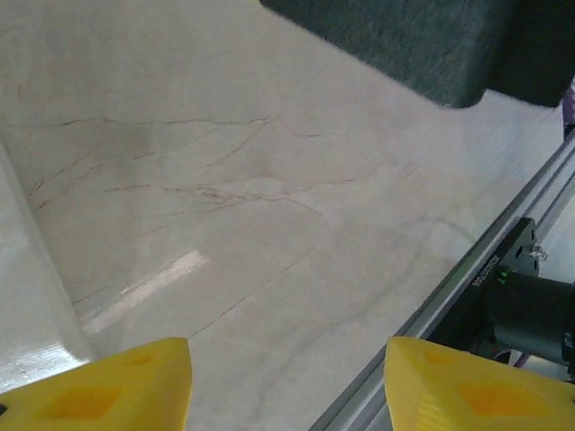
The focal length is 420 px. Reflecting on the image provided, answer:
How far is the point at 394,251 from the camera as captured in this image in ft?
0.861

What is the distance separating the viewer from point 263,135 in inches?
7.23

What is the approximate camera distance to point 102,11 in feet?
0.437

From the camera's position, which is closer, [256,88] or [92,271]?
[92,271]

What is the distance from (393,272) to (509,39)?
221mm

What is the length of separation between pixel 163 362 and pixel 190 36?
122 mm

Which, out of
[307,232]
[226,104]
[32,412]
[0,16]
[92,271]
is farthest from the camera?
[307,232]

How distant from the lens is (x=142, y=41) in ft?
0.469

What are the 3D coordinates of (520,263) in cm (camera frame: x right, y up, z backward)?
(21.4, -4.4, -38.7)

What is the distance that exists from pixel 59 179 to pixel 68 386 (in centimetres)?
8.0

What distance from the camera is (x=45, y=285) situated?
132mm

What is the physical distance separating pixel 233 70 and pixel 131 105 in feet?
0.151

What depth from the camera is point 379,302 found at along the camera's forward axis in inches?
10.18

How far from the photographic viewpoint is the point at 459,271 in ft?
1.070

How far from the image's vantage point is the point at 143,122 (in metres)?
0.147

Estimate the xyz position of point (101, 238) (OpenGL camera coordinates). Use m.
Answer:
(-0.063, -0.008, -0.142)

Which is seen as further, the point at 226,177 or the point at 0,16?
the point at 226,177

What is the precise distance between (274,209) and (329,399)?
0.386 feet

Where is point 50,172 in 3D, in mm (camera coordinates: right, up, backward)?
(-74, 14, -129)

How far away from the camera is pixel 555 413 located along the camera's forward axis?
0.062m

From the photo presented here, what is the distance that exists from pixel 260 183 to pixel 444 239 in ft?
0.580

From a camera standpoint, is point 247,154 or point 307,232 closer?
point 247,154

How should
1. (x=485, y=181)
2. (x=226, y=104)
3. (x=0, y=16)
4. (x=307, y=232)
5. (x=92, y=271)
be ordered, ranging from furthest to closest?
(x=485, y=181)
(x=307, y=232)
(x=226, y=104)
(x=92, y=271)
(x=0, y=16)
